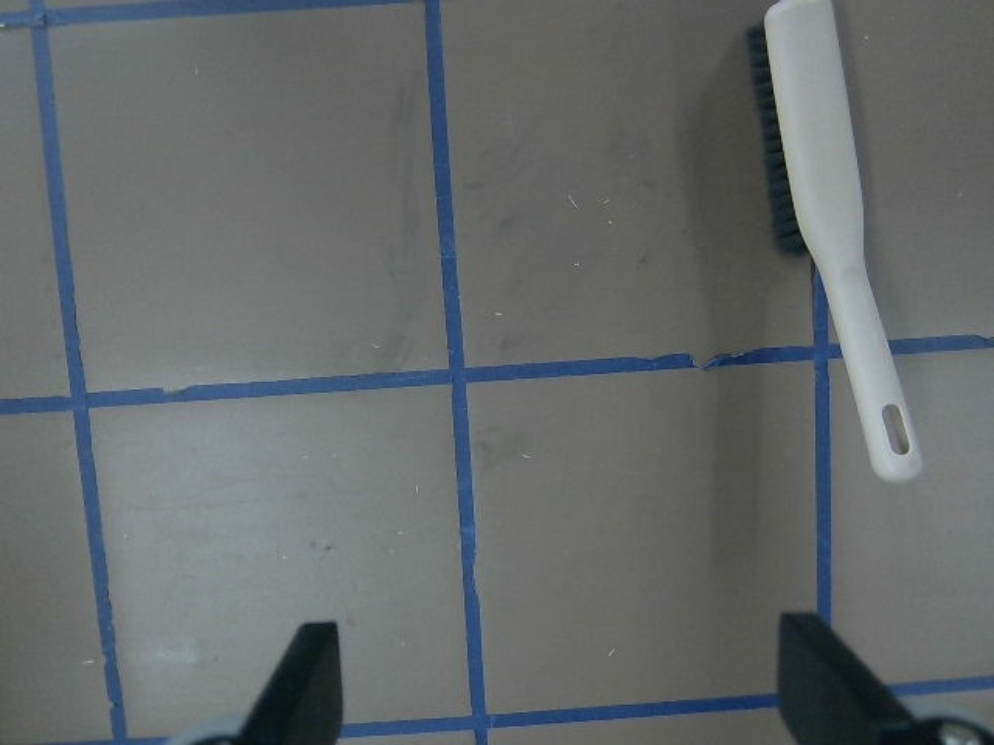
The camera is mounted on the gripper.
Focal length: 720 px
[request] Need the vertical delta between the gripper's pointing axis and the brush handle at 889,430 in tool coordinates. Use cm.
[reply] up 0.3 cm
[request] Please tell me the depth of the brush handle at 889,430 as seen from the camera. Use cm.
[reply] 39.3 cm
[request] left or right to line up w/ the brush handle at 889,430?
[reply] right
